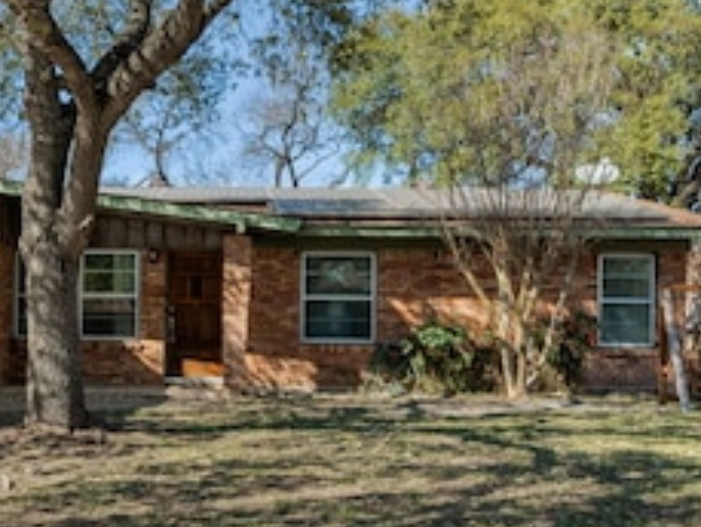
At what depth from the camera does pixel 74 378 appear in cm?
1079

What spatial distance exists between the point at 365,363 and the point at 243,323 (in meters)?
1.98

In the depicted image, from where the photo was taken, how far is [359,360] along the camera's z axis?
1750cm

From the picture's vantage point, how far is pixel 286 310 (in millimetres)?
17409

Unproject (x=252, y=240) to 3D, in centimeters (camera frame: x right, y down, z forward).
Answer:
(-149, -34, 1720)

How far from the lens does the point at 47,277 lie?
1047 cm

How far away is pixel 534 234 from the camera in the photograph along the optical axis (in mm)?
15597

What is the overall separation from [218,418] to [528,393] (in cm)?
525

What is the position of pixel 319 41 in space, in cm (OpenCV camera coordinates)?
(-39, -254, 1343)

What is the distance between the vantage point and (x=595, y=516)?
7.44m

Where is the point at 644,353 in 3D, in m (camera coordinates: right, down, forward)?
(4.32, 1.39, 18.30)

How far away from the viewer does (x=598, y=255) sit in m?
18.2

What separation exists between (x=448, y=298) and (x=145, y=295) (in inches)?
180

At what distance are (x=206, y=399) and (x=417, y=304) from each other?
4086mm

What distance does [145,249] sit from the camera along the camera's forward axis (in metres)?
16.9

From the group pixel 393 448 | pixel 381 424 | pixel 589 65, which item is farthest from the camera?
pixel 589 65

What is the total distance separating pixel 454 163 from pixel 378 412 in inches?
158

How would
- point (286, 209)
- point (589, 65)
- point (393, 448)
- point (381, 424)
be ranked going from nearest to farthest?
1. point (393, 448)
2. point (381, 424)
3. point (589, 65)
4. point (286, 209)

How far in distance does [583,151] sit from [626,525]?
936 centimetres

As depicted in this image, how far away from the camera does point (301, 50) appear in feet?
47.0

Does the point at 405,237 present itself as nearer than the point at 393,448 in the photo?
No

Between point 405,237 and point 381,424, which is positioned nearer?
point 381,424
